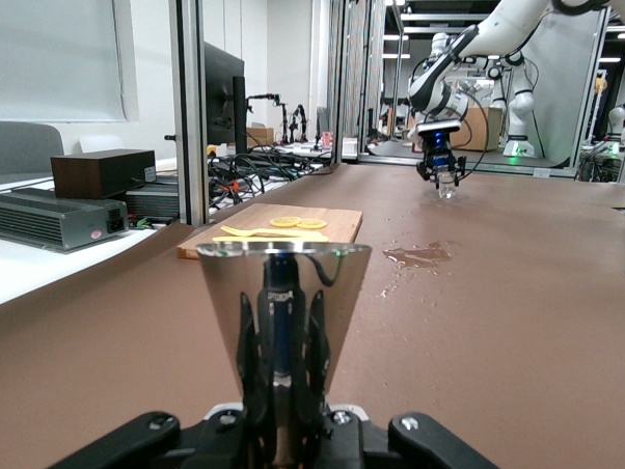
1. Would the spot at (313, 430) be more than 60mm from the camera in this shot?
Yep.
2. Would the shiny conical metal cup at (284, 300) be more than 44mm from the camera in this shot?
Yep.
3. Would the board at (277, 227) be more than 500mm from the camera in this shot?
Yep.
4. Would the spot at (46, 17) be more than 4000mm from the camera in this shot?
Nope.
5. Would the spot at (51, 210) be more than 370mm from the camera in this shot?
Yep.
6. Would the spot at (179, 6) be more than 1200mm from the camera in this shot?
Nope.
